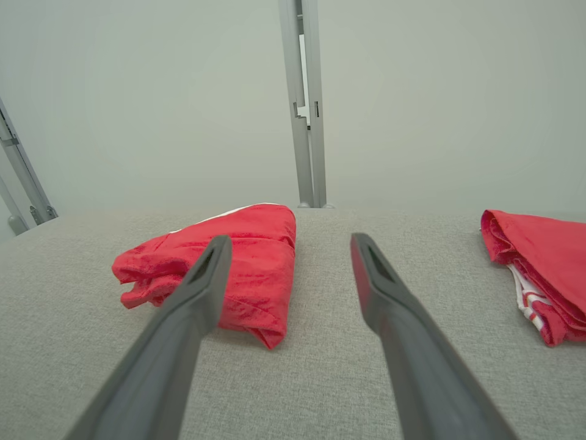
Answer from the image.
In this photo, of pixel <558, 41> and pixel <68, 371>, the one closer to the camera is pixel <68, 371>.
The distance from pixel <348, 151> to pixel <558, 41> is 17.0 inches.
Pixel <29, 228> and pixel <527, 308> are 56.5 inches apart.
Pixel <221, 131> is at a depth of 31.6 inches.
distance from pixel <221, 131> to pixel <68, 371> is roughly 26.1 inches
The distance between the camera and pixel <527, 308> comes out to 9.9 inches.
